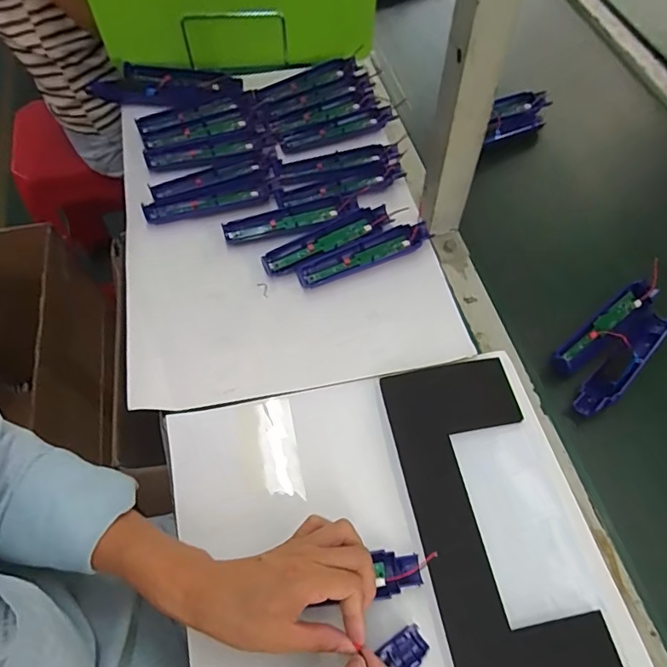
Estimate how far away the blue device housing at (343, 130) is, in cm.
67.1
